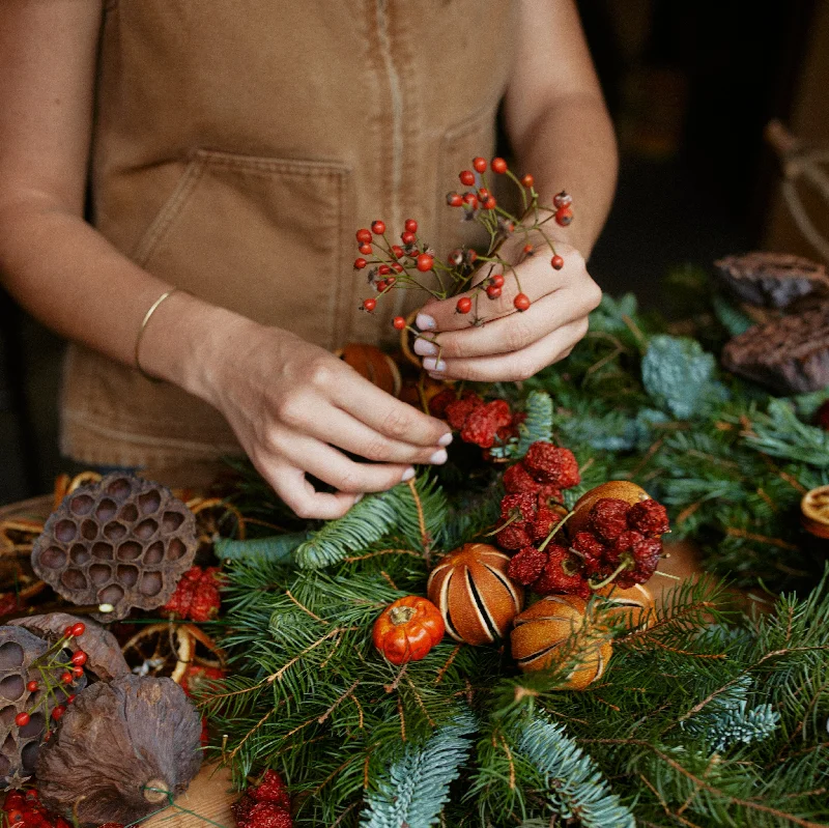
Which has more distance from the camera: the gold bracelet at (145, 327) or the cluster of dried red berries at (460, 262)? The gold bracelet
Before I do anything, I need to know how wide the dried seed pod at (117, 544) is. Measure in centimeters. Approximately 10.1 cm
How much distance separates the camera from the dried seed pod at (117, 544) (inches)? Approximately 28.4 in
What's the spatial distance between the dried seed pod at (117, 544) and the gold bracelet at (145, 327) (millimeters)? Approximately 162 mm
